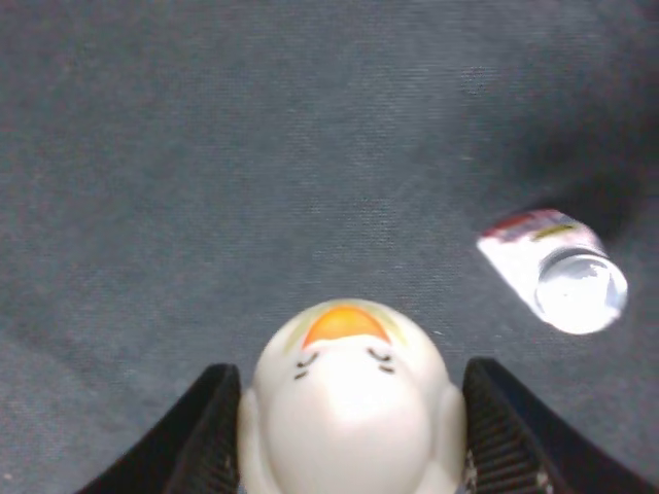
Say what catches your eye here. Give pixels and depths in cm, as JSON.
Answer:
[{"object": "duck", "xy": [349, 407], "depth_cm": 9.8}, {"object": "pill bottle", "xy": [556, 272], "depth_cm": 24.1}]

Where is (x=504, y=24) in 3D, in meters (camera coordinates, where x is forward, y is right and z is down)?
(0.294, 0.081, -0.102)

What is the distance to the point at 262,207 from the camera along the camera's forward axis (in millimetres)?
314

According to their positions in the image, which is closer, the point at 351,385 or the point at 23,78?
the point at 351,385

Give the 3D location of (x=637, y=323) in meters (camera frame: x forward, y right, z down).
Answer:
(0.323, 0.158, 0.041)

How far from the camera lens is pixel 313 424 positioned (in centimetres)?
9.9

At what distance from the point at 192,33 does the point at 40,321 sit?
168 millimetres

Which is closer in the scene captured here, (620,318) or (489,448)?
(489,448)

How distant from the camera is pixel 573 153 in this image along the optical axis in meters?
0.306

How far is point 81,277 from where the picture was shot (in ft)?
1.066

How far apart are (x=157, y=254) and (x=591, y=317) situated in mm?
206

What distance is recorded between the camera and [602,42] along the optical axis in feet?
0.967

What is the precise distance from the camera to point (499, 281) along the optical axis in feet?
1.051

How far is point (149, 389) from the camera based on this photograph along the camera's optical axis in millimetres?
337

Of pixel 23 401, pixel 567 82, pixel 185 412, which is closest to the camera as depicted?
pixel 185 412

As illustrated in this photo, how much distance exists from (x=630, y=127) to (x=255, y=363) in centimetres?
22.1

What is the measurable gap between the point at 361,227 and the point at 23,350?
19.1 cm

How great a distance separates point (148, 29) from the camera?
296mm
